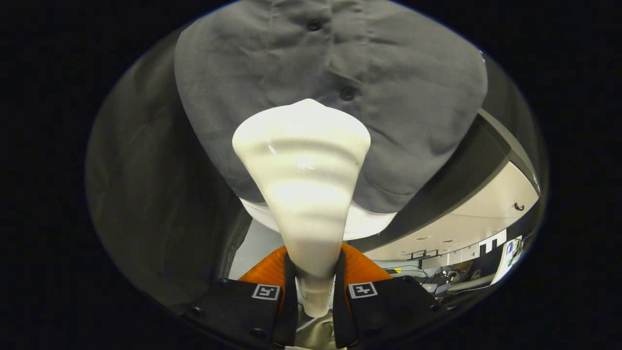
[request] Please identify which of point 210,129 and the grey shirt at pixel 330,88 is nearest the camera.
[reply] grey shirt at pixel 330,88
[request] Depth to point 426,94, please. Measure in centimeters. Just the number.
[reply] 11
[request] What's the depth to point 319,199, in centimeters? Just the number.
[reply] 11
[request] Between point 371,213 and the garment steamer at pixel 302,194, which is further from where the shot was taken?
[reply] point 371,213
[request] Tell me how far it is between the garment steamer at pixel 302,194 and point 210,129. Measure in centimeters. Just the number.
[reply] 15
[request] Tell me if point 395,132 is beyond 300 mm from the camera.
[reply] no
